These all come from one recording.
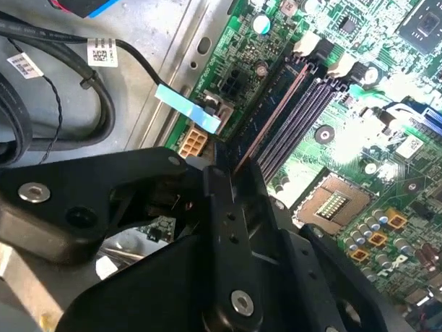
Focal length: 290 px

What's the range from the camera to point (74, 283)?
roughly 62 mm
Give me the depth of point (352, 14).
roughly 138 mm
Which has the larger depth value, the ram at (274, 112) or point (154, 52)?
point (154, 52)
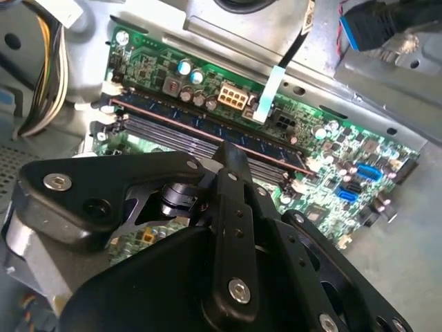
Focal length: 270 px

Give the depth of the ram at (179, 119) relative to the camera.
roughly 173 mm
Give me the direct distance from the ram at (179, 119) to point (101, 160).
roughly 92 mm
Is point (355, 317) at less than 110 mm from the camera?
yes
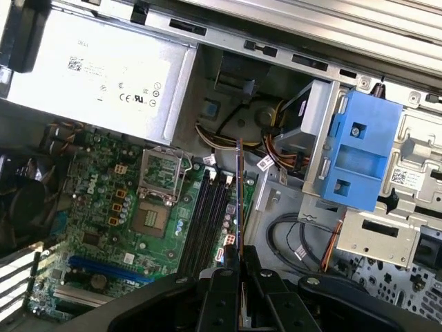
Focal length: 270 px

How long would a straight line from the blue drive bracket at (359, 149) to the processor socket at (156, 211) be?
roughly 249 mm
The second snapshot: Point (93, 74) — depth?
roughly 194 mm
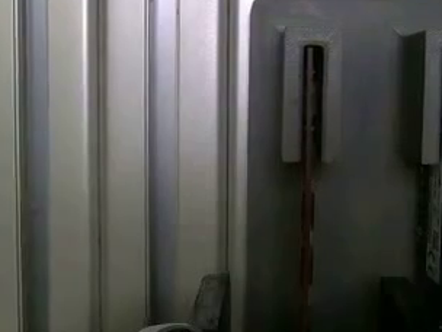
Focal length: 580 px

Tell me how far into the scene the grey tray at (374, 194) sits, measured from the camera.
roughly 167 mm
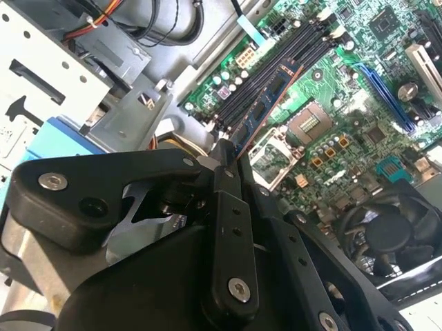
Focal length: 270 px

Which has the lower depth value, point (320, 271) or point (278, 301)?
point (278, 301)
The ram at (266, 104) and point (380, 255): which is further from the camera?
point (380, 255)
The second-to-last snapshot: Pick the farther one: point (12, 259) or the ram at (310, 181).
point (12, 259)
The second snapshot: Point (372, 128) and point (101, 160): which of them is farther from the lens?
point (372, 128)
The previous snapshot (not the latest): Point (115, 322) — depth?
roughly 188 mm
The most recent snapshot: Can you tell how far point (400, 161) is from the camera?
roughly 325 mm
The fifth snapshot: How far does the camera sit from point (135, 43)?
roughly 227 mm
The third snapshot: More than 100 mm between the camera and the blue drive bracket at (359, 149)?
yes
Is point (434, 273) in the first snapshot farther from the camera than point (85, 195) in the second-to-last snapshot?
yes
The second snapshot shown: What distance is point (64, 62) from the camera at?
roughly 185 mm
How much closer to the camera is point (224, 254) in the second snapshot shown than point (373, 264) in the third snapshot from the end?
242 mm
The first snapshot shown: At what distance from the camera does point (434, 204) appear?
roughly 198 mm
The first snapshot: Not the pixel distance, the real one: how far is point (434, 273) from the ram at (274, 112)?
roughly 209 mm
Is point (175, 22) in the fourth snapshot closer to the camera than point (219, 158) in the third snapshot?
yes
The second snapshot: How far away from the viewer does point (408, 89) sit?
roughly 123 mm
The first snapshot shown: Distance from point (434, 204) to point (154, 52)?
roughly 211 mm
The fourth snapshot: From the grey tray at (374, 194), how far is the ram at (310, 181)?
roughly 22 mm
